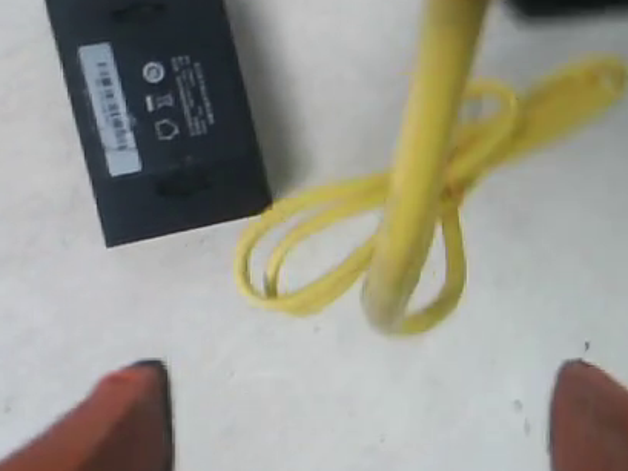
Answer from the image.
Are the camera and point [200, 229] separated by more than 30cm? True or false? false
